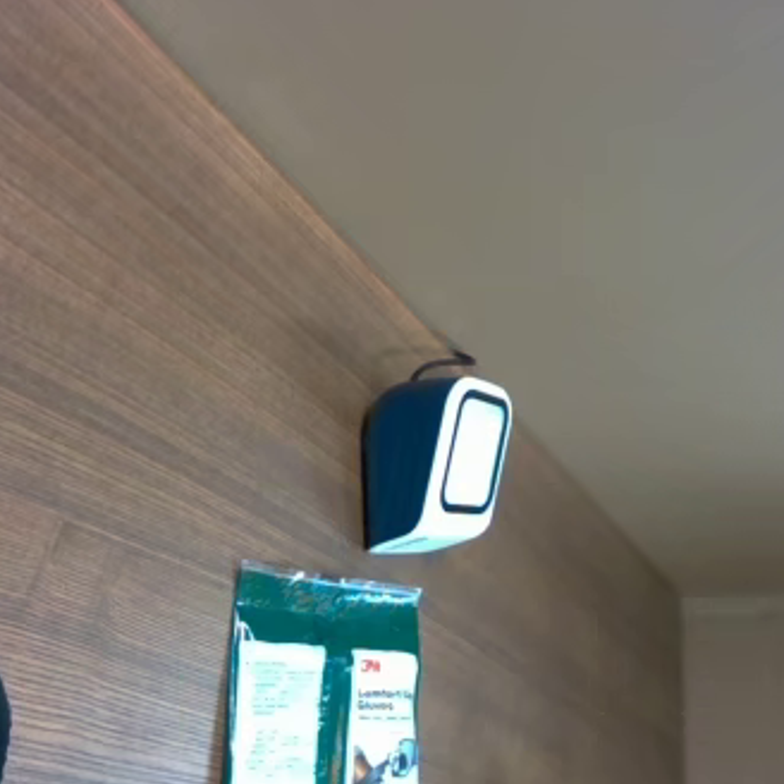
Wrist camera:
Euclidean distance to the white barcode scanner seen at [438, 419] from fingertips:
411 mm.
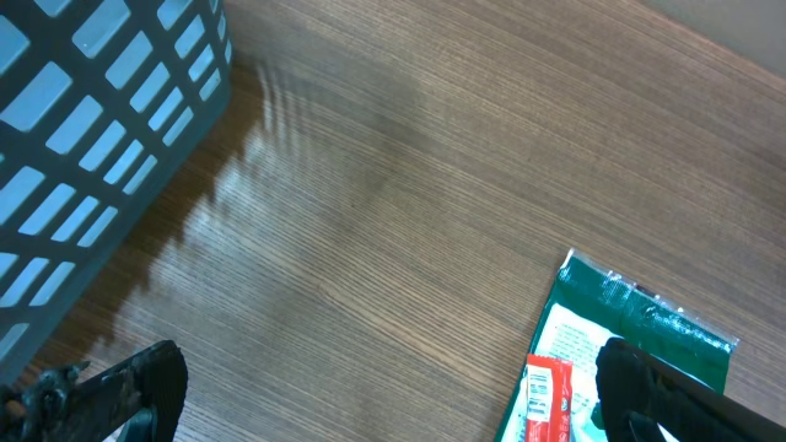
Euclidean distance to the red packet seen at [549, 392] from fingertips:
224 mm.
